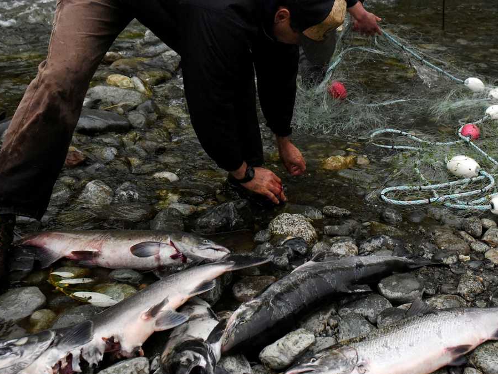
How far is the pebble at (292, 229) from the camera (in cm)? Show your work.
Endpoints: (268, 226), (317, 233)
Real size ~ 39.3 cm
Size in pixels = sqrt((317 - 268)**2 + (233 - 226)**2) = 49 px
Focal length ~ 540 px
Depth = focal length * real size / size in pixels = 540 * 39.3 / 49 = 433.1 cm
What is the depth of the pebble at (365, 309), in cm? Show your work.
Endpoints: (338, 313), (392, 306)
Real size ~ 35.3 cm
Size in pixels = sqrt((392 - 338)**2 + (313 - 306)**2) = 54 px
Depth = focal length * real size / size in pixels = 540 * 35.3 / 54 = 353.0 cm
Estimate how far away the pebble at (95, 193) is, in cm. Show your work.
Endpoints: (78, 195), (114, 195)
Real size ~ 30.8 cm
Size in pixels = 114 - 78 = 36 px
Depth = focal length * real size / size in pixels = 540 * 30.8 / 36 = 462.0 cm
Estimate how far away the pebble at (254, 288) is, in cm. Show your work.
Endpoints: (237, 300), (271, 275)
Real size ~ 28.6 cm
Size in pixels = sqrt((271 - 237)**2 + (300 - 275)**2) = 42 px
Depth = focal length * real size / size in pixels = 540 * 28.6 / 42 = 367.7 cm
